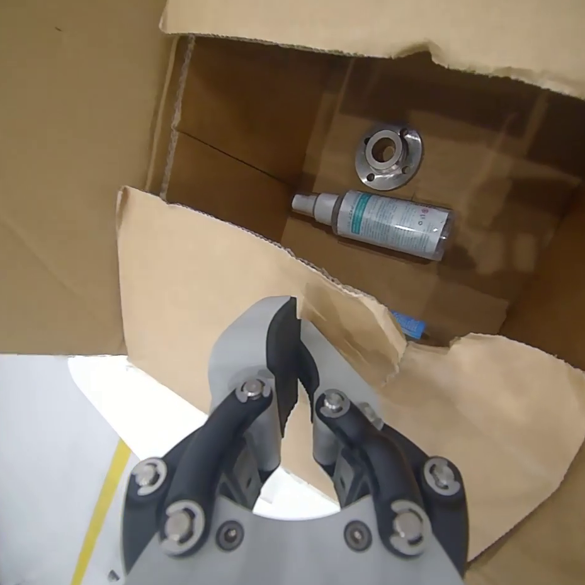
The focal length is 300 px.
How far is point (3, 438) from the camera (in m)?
2.297
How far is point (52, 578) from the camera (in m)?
2.467
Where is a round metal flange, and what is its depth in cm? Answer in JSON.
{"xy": [386, 157], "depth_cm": 25.3}
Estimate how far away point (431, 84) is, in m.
0.232
